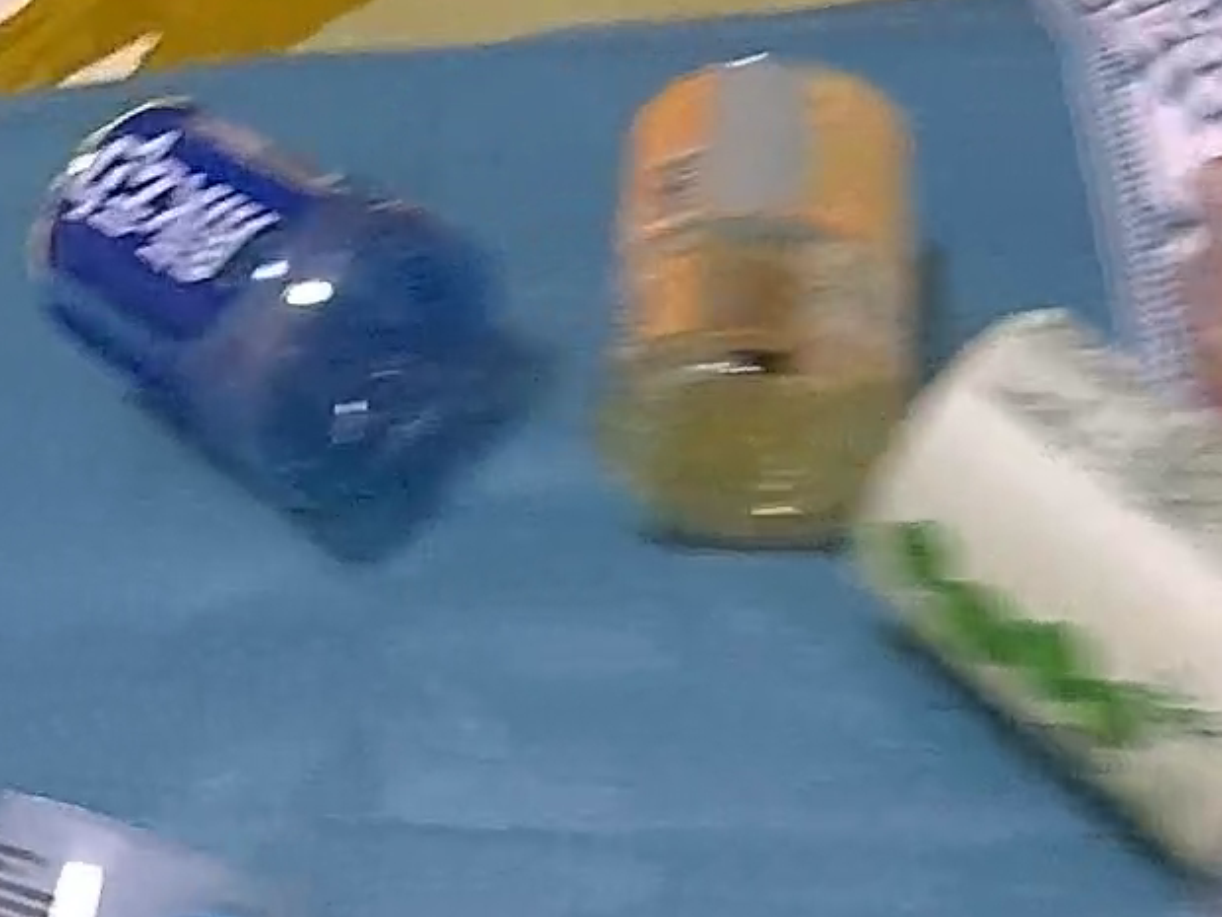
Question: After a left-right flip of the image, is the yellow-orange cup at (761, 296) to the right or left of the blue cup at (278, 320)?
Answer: left

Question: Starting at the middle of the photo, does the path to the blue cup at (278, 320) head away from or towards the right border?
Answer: away from

